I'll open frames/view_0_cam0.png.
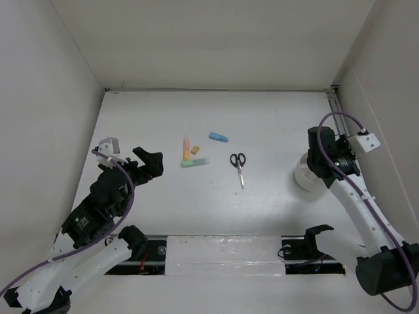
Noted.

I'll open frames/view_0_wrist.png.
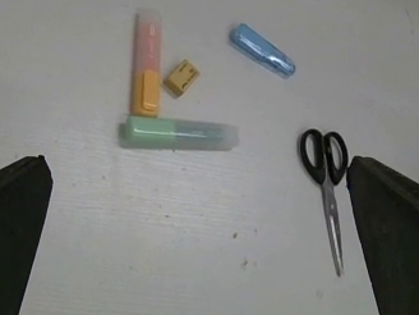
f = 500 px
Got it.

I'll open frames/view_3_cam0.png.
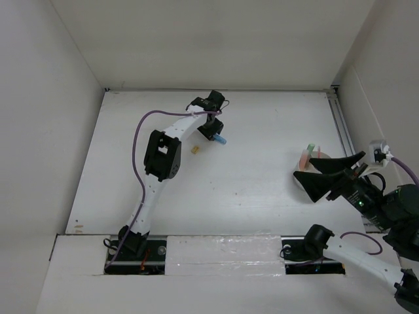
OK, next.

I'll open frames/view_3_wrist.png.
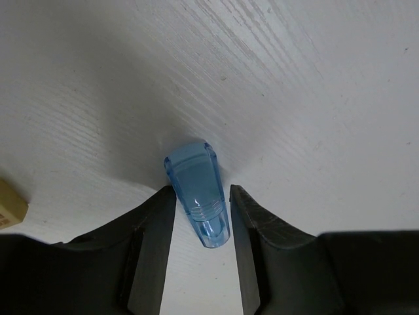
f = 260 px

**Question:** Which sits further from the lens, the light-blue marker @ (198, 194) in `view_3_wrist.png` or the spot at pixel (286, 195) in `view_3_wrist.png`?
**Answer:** the spot at pixel (286, 195) in `view_3_wrist.png`

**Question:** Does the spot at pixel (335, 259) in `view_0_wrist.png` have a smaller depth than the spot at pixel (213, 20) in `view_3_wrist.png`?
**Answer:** no

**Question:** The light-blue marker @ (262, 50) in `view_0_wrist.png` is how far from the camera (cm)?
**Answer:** 55.0 cm

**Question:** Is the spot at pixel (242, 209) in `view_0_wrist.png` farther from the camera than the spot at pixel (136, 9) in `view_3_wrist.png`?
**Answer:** yes

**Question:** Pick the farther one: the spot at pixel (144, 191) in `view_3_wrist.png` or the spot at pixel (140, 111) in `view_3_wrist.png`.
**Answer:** the spot at pixel (144, 191) in `view_3_wrist.png`

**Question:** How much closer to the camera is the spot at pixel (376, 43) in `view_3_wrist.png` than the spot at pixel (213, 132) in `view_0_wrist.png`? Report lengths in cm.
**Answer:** 36.3 cm

